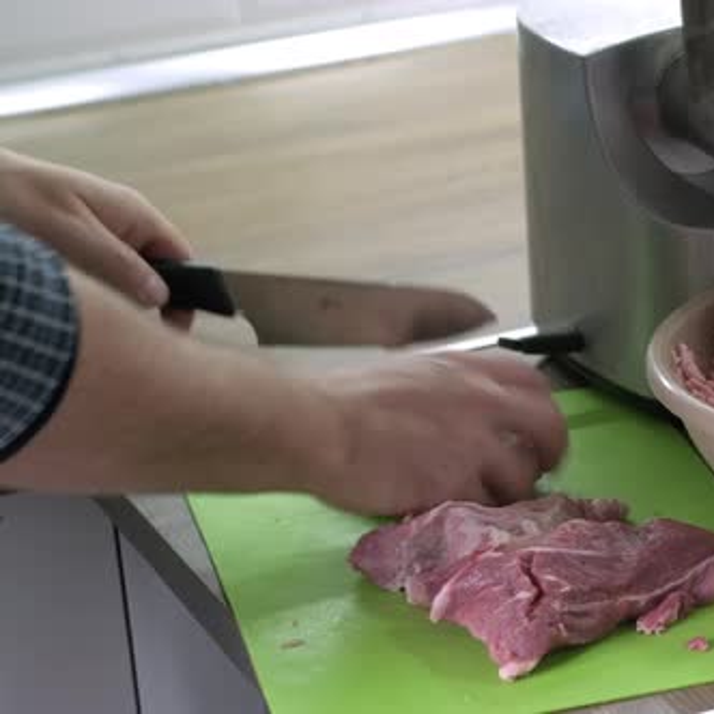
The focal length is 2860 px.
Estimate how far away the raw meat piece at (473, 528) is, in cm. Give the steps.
Endpoints: (350, 562), (627, 509)
True size ≈ 14.4 cm
Size in pixels = √((627 - 350)² + (562 - 509)²) = 282 px
Depth = focal length × true size / size in pixels = 2860 × 14.4 / 282 = 146.0 cm
